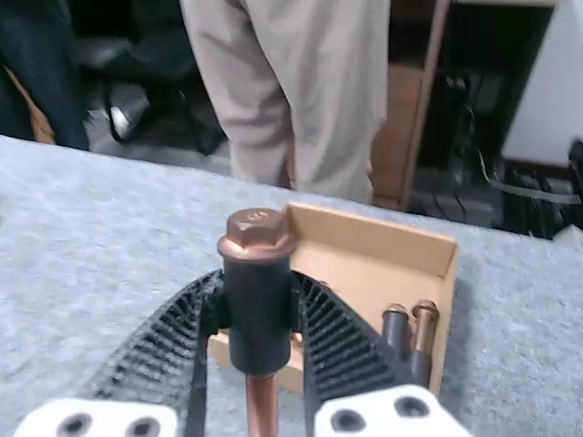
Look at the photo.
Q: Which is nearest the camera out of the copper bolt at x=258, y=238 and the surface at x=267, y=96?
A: the copper bolt at x=258, y=238
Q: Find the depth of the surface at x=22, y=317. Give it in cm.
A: 34.9 cm
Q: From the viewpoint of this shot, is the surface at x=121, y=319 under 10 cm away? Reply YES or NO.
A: NO
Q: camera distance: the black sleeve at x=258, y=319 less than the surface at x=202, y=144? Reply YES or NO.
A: YES
